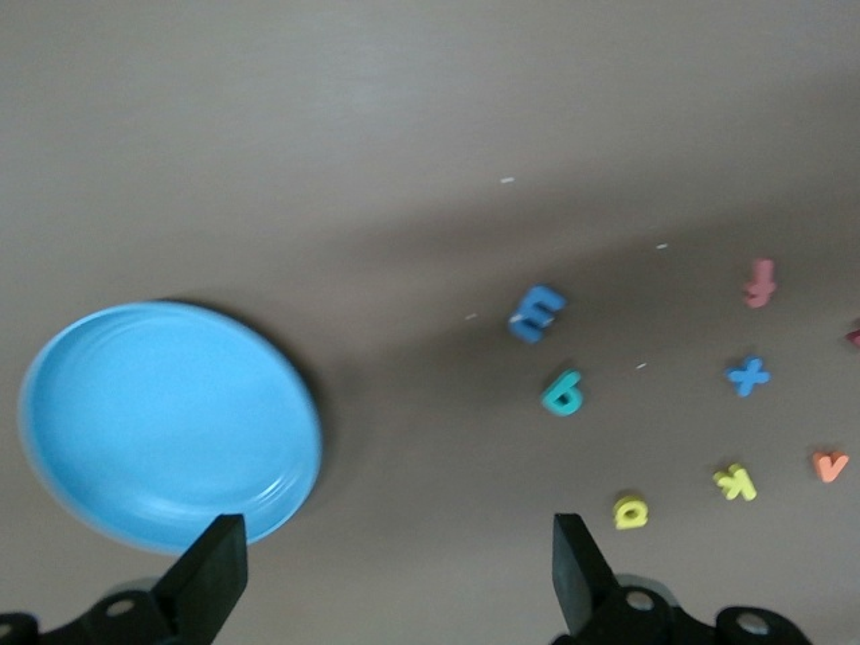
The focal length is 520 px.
How far is the blue plate @ x=165, y=417 from the end of the gripper fingers? [centimeters]
=> 27.7
